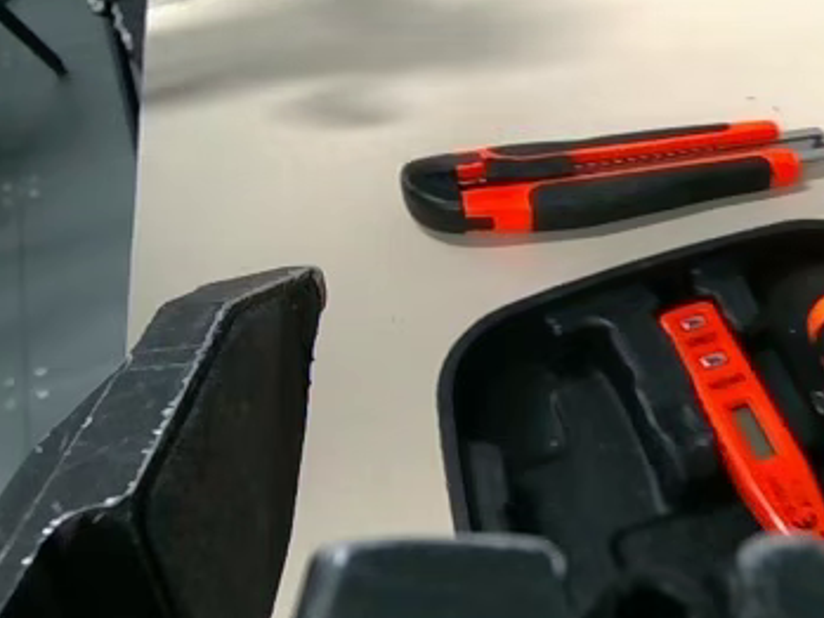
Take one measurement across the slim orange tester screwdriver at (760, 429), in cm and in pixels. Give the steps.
Real size ≈ 1.8 cm
Edge pixels: (721, 449), (785, 417)
Size in pixels = √((785 − 721)² + (449 − 417)²) = 72 px
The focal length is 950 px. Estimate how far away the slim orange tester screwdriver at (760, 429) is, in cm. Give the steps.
Depth = focal length × real size / size in pixels = 950 × 1.8 / 72 = 23.8 cm
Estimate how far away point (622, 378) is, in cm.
25.7
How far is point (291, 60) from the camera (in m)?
0.41
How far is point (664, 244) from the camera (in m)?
0.32
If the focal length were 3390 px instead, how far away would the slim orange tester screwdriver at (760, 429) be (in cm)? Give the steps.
Depth = focal length × real size / size in pixels = 3390 × 1.8 / 72 = 84.8 cm
